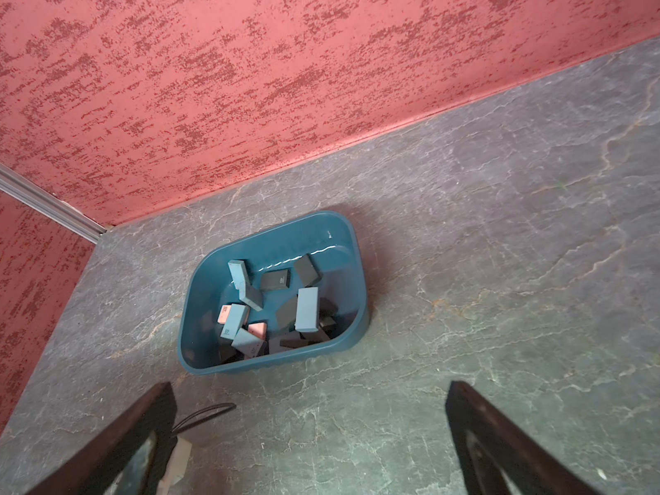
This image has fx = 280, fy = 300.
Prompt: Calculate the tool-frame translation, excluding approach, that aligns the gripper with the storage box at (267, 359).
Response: 0.045 m to the left; 0.140 m down

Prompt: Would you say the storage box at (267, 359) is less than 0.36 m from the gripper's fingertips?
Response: yes

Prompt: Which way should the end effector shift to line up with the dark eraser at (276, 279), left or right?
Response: left

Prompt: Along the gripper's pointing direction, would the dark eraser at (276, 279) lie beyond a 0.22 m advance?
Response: yes

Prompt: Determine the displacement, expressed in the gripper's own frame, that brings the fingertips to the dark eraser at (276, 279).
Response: 0.050 m to the left; 0.138 m down; 0.277 m forward

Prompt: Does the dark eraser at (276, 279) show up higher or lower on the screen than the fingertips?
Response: higher

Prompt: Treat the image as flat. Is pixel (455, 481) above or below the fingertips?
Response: below

